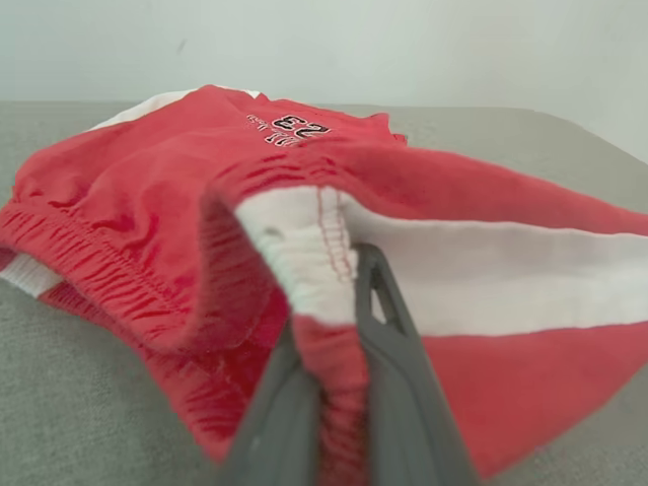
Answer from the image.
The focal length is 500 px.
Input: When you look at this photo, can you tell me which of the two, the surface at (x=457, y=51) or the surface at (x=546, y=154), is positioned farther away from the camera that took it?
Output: the surface at (x=457, y=51)
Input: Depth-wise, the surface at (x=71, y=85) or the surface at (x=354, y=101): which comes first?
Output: the surface at (x=71, y=85)
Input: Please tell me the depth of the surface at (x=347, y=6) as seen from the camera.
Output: 58.9 cm
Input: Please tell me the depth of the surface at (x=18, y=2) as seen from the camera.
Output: 43.6 cm
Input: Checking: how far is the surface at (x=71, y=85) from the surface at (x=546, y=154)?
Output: 48.8 cm
